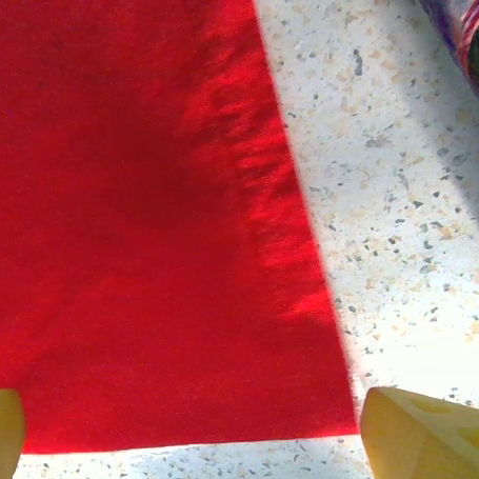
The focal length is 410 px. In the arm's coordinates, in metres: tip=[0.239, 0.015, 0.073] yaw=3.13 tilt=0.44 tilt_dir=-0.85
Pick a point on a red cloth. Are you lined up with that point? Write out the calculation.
Red cloth: at (80, 236)
Where the gripper would land: (242, 326)
Gap right in the image ~ -0.066 m
Gap up in the image ~ 0.032 m
Image right, in the arm's axes = (cos(yaw), sin(yaw)) = (cos(3.13), sin(3.13)) = (-1.000, 0.012)
Image up, in the arm's axes = (-sin(yaw), cos(yaw)) = (-0.012, -1.000)
Move = gap right * image right + gap up * image up = -0.066 * (-1.000, 0.012) + 0.032 * (-0.012, -1.000) = (0.066, -0.033) m
Target = tip + move = (0.239, 0.015) + (0.066, -0.033) = (0.305, -0.018) m
Distance to move = sqrt(0.066**2 + (-0.033)**2) = 0.074 m
Lined up (within 0.02 m)? 0.074 >= 0.02, so no
